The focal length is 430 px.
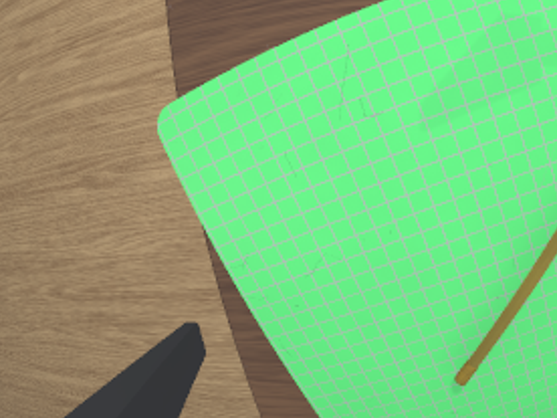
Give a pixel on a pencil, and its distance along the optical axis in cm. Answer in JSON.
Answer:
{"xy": [535, 271], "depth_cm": 17.5}

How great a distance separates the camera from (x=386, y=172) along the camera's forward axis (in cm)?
18.5

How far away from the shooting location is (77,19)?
95.8 centimetres

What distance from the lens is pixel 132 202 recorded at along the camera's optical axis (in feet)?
3.535

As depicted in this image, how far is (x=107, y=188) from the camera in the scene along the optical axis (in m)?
1.084

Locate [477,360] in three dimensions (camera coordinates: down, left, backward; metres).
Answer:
(0.081, -0.103, -0.197)

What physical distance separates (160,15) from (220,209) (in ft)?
2.836

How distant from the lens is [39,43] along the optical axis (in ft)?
3.302

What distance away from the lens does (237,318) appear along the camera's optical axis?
232mm

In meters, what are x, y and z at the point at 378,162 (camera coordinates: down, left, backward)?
(-0.021, -0.044, -0.185)

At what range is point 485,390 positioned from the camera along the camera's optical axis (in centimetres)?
21.0

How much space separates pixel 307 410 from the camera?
0.244m
